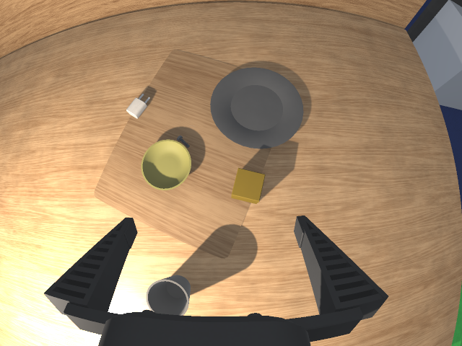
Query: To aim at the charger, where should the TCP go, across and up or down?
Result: 17.8 cm to the left / 0.4 cm up
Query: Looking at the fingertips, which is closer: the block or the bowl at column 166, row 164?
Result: the block
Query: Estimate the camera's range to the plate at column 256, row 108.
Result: 46.7 cm
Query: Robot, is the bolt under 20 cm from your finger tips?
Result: no
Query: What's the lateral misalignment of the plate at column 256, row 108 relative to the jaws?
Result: 6.8 cm to the right
